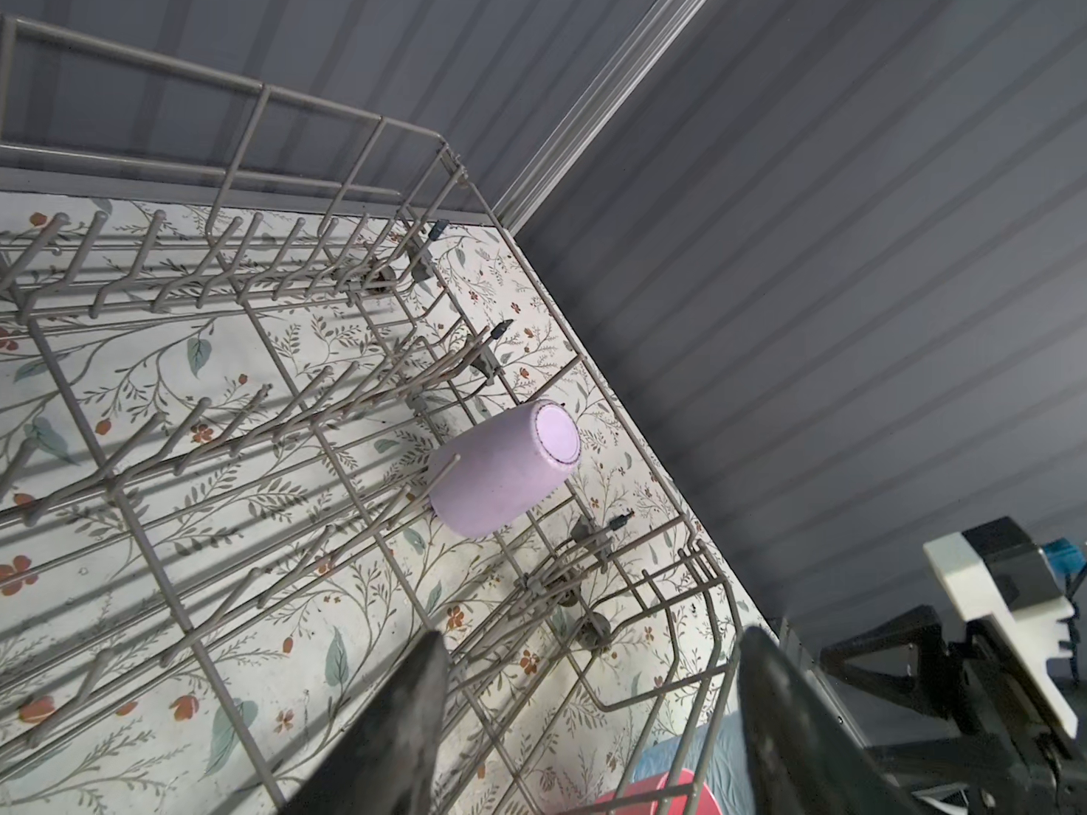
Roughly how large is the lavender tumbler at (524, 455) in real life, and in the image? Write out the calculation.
Real size ~ 12.0 cm
Edge pixels: (434, 508), (576, 425)
Size in the image = sqrt((576 - 434)**2 + (508 - 425)**2) = 164 px
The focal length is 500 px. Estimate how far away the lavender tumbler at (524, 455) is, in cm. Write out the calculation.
Distance = focal length * real size / size in the image = 500 * 12.0 / 164 = 36.6 cm
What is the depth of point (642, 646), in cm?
51.1
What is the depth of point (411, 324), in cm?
52.4
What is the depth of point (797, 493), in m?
0.698
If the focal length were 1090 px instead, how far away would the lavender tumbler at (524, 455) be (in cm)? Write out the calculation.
Distance = focal length * real size / size in the image = 1090 * 12.0 / 164 = 79.8 cm
